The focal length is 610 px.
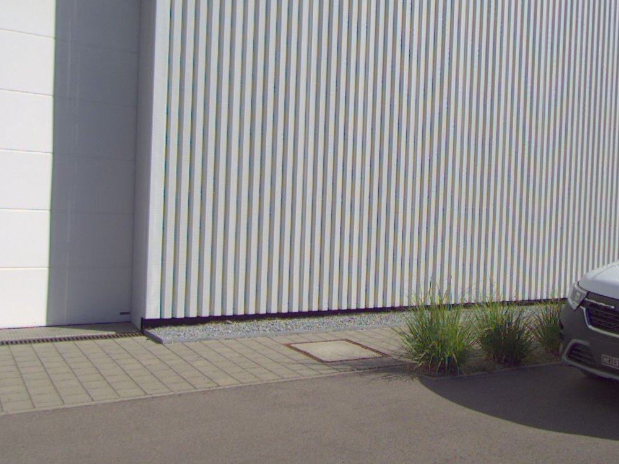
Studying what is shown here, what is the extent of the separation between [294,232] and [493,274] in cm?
371

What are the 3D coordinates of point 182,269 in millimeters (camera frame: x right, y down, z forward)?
(-1448, 407, 6921)

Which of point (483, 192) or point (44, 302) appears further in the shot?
point (483, 192)

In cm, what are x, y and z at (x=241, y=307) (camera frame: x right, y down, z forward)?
(-82, 87, 735)

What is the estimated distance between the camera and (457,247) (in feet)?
29.9

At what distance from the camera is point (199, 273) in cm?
699

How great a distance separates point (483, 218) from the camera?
9.42 m

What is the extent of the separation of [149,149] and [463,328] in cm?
375

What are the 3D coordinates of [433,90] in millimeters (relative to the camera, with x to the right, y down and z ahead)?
(1782, -1962, 8754)

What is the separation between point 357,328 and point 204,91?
3225 millimetres

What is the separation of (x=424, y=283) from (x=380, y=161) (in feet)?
6.03

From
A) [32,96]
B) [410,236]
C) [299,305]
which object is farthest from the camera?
[410,236]

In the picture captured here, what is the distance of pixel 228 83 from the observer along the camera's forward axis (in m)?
7.13

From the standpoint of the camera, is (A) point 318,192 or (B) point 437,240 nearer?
(A) point 318,192

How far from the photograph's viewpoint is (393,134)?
8406 millimetres

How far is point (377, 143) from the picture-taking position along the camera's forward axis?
27.2ft

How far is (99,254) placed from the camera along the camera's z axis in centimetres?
707

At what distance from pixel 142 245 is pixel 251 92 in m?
2.16

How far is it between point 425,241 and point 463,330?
312 centimetres

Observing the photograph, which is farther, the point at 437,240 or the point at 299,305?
the point at 437,240

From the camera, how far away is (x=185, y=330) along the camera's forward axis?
21.9ft

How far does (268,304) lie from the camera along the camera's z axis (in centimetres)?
748

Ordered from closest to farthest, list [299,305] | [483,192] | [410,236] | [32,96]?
[32,96] → [299,305] → [410,236] → [483,192]
